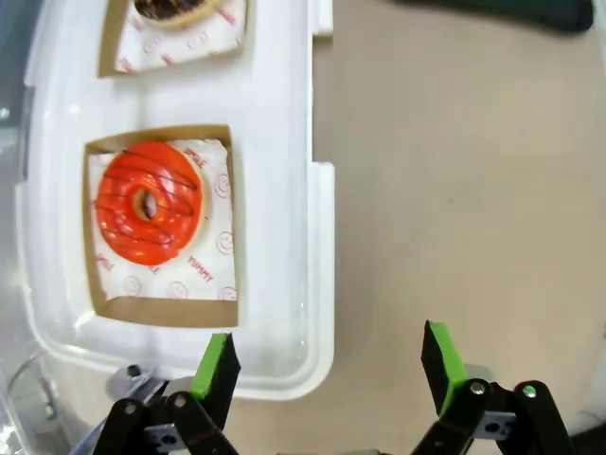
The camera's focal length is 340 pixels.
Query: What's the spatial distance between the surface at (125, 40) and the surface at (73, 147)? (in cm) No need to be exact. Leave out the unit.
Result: 11
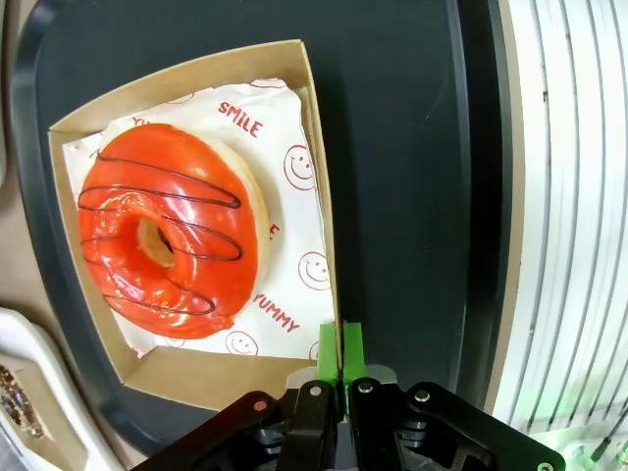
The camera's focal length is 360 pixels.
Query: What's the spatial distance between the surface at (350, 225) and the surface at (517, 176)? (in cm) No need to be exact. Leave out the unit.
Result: 8
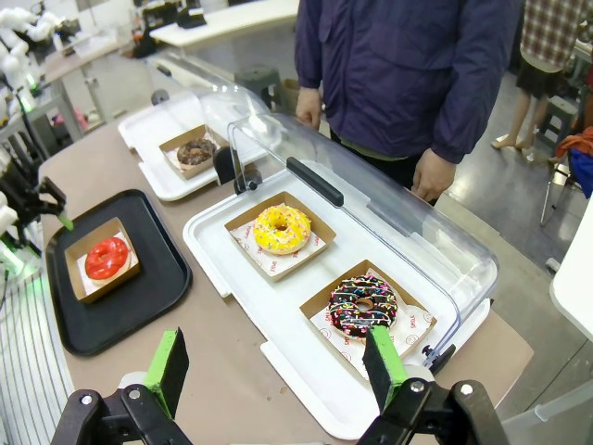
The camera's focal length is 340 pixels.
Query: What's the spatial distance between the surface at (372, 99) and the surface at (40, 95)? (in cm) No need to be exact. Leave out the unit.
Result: 146
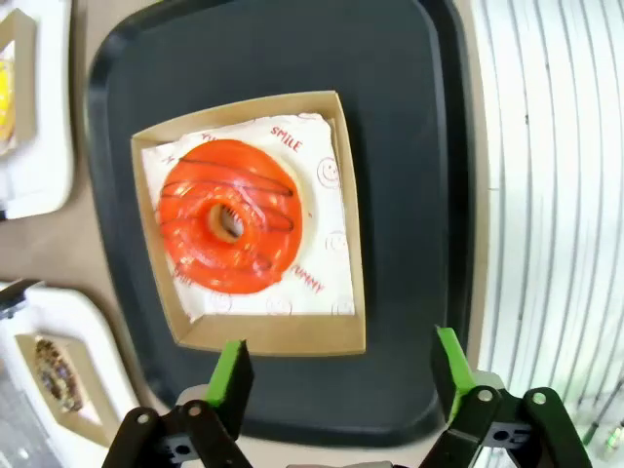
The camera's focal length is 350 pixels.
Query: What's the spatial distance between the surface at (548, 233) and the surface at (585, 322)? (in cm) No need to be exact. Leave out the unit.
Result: 13
